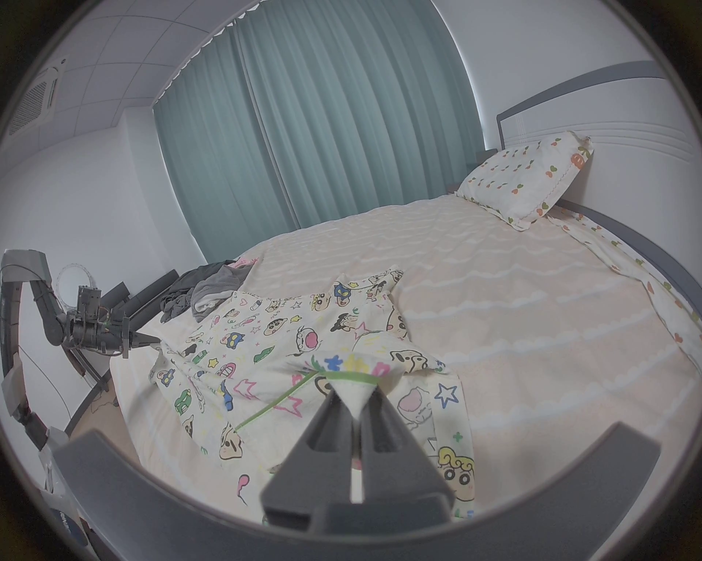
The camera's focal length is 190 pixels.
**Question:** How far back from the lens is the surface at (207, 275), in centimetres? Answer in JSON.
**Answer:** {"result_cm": 78.0}

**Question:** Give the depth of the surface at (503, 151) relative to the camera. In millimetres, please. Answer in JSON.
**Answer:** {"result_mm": 688}

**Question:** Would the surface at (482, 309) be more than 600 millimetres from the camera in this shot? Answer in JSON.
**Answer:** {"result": false}

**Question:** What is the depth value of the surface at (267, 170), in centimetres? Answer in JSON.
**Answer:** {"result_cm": 148.2}

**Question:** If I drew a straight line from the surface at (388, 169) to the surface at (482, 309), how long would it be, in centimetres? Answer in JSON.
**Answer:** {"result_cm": 143.0}

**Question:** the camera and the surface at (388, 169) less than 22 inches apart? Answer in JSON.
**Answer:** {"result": false}

